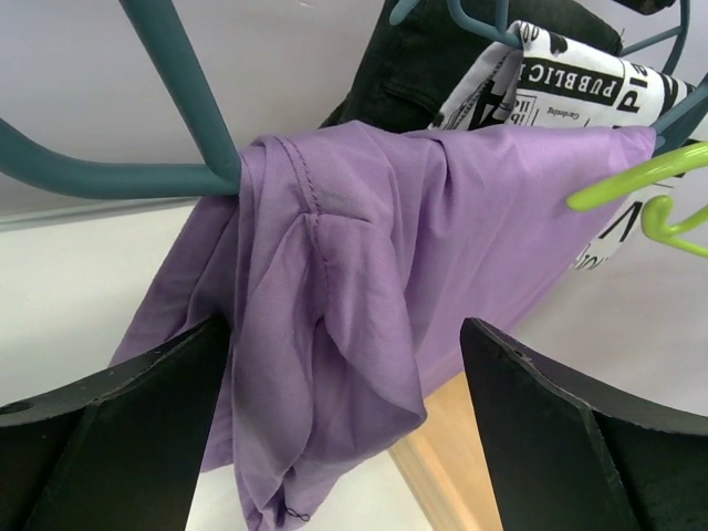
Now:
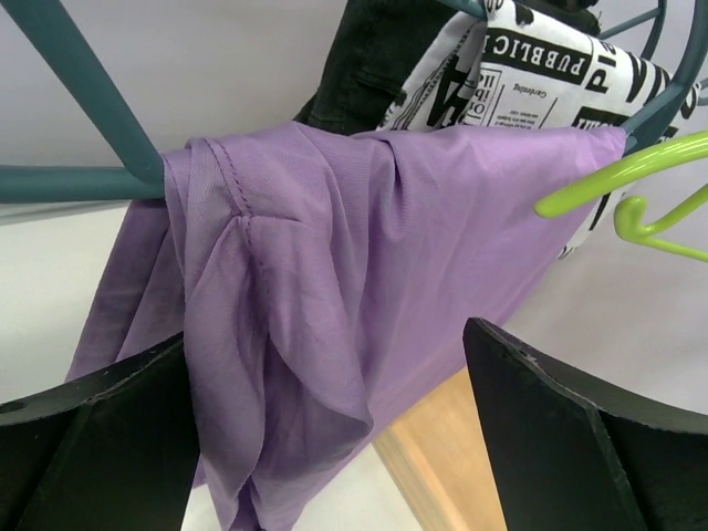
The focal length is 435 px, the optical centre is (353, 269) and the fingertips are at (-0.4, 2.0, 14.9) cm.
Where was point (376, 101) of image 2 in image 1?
[403, 110]
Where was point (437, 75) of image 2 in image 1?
[473, 98]
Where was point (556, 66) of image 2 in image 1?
[589, 90]
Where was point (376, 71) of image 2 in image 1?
[404, 82]
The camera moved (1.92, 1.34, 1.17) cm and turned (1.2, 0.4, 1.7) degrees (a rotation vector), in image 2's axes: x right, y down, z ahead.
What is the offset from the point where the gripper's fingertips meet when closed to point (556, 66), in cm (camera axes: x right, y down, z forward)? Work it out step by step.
Same point in image 1: (589, 90)
Lens distortion: small
With the camera's turn undone = (589, 90) rotated by (-1.2, -0.4, -1.7) degrees = (578, 94)
Shift in y = 94 − 66 = 28 px
Pixels from centre = 94 − 269 = -175 px
Depth = (focal length × move down − pixels from centre × move ahead) ÷ shift = (435 × 1.34 − (-175) × 1.17) ÷ 28 = (582.9 − (-204.75)) ÷ 28 = 787.65 ÷ 28 = 28.1 cm
Right of the camera ≈ 13.3 cm
Down from the camera ≈ -13.3 cm
From the fingertips = (right, down, depth) − fingertips = (13.3, -13.3, 28.1) − (-0.4, 2.0, 14.9) = (13.7, -15.3, 13.2) cm
Between the fingers? no
